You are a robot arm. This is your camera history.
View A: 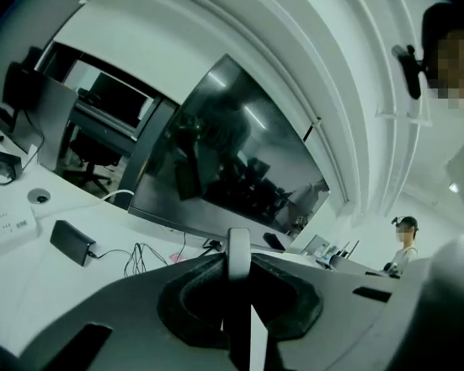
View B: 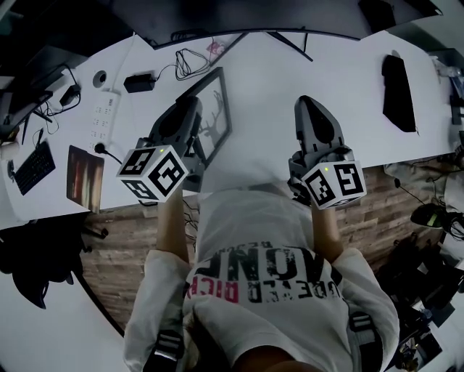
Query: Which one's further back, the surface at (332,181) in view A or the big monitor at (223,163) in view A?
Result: the surface at (332,181) in view A
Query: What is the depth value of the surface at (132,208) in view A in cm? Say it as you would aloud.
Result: twenty-two centimetres
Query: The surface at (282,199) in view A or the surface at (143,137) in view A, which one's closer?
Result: the surface at (282,199) in view A
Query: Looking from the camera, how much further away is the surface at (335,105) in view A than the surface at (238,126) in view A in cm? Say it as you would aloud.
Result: thirty-nine centimetres
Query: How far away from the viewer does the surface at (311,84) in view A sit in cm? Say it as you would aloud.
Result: sixty-one centimetres
